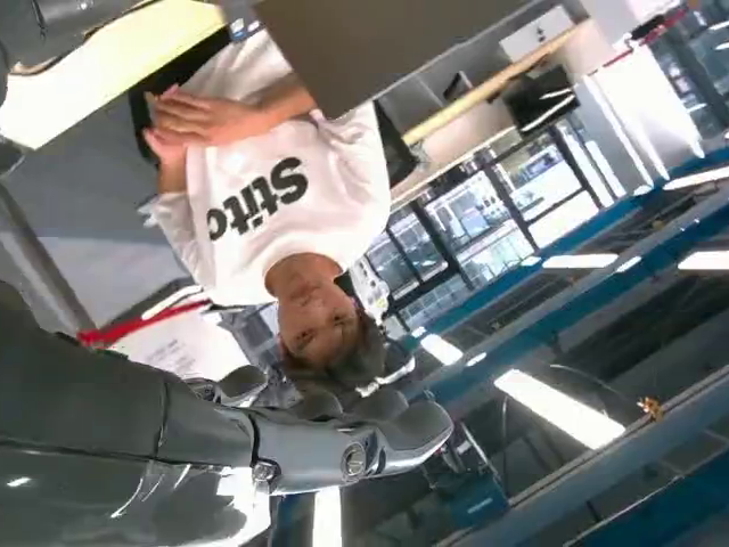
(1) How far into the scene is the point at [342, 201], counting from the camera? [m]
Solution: 0.915 meters.
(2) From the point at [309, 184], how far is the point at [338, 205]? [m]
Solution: 0.068 meters.
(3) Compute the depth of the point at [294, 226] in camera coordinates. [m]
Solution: 0.913 meters.
